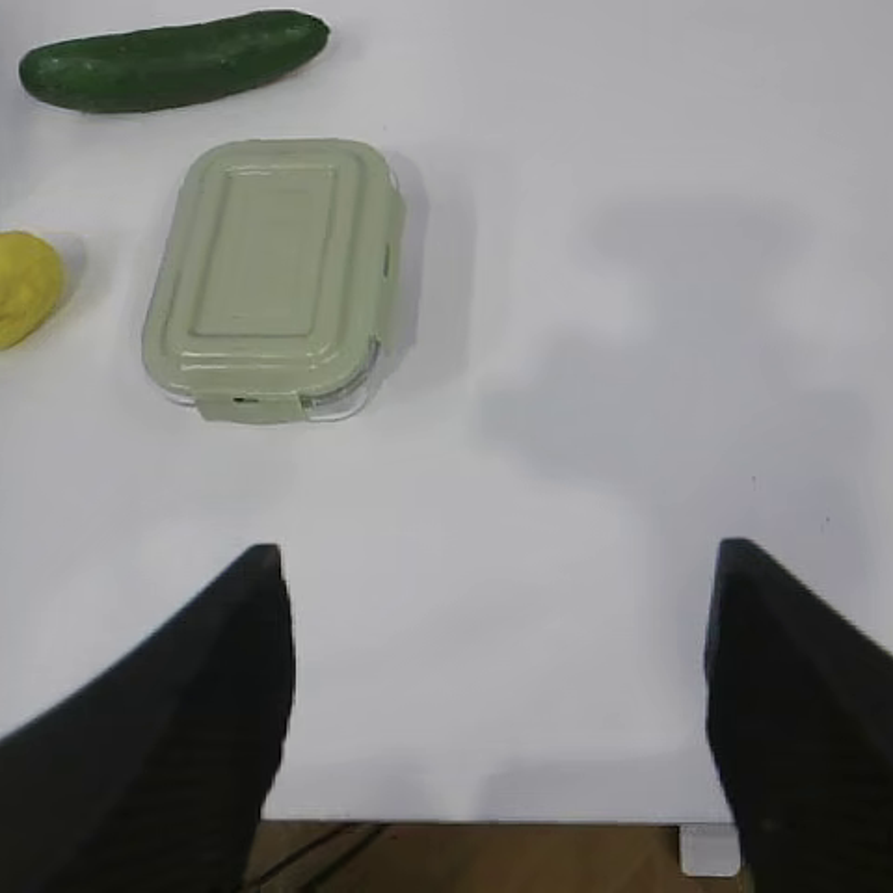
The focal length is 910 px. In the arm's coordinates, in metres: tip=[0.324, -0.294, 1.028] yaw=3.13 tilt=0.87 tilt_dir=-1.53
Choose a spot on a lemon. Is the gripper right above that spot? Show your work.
Lemon: pixel (0, 283)
Where the gripper would land: (526, 765)
Gap right in the picture ≈ -0.243 m
Gap up in the picture ≈ 0.216 m
Picture right, in the arm's axes = (cos(yaw), sin(yaw)) = (cos(3.13), sin(3.13)) = (-1.000, 0.012)
Picture up, in the arm's axes = (-sin(yaw), cos(yaw)) = (-0.012, -1.000)
Move = gap right × picture right + gap up × picture up = -0.243 × (-1.000, 0.012) + 0.216 × (-0.012, -1.000) = (0.240, -0.219) m
Target = tip + move = (0.324, -0.294) + (0.240, -0.219) = (0.564, -0.513) m
Distance to move = √(0.240² + (-0.219)²) = 0.325 m
Lined up (within 0.02 m)? 0.325 ≥ 0.02, so no
